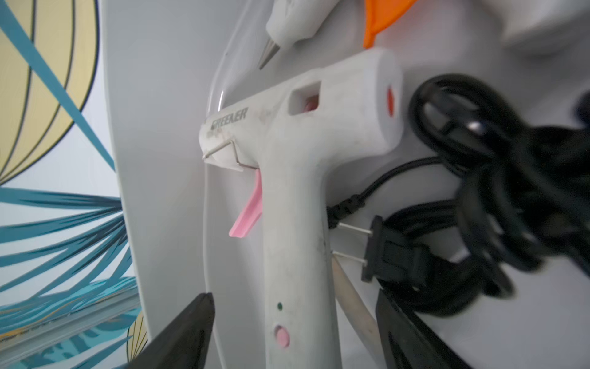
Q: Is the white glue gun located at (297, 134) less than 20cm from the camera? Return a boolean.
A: true
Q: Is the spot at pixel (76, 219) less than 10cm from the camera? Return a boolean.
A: false
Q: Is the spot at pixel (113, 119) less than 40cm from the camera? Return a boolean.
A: true
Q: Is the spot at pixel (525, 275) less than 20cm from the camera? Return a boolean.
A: true
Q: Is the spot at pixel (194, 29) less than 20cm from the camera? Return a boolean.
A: true
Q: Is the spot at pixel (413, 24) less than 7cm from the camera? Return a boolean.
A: false
